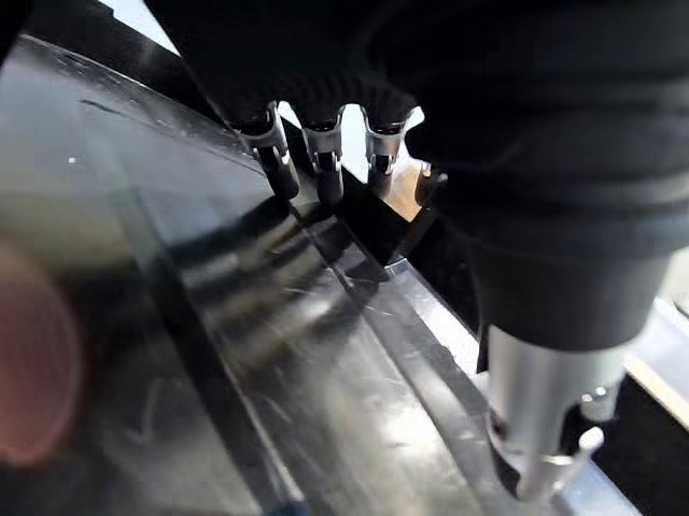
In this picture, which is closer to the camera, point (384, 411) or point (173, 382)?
point (173, 382)

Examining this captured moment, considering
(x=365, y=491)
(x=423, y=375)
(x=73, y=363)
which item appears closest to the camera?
(x=73, y=363)

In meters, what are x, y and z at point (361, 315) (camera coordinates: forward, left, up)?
(0.130, -0.004, -0.015)

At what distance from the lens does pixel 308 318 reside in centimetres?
10.8

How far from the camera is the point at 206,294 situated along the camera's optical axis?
0.087m

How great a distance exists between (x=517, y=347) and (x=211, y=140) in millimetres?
168

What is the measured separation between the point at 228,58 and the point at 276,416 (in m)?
0.076

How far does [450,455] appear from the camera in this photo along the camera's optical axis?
0.103m

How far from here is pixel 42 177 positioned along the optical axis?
0.080m

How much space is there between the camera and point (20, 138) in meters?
0.085

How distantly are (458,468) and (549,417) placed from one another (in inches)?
1.69

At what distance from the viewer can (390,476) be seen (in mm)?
83

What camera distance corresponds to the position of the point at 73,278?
6.6 cm

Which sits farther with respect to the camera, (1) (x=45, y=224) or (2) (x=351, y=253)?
(2) (x=351, y=253)

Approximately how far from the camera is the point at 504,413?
76 mm

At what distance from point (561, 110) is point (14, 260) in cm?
9.1

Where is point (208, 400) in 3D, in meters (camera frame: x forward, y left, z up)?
(0.066, 0.028, -0.024)

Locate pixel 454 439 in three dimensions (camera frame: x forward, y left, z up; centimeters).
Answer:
(11.1, -3.4, -5.3)

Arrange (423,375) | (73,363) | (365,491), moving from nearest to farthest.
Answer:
(73,363), (365,491), (423,375)

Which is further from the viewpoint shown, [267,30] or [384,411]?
[384,411]

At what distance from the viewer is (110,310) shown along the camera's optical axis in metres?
0.067

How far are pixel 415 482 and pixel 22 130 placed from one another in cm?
13.8

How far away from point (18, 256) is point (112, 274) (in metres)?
0.015
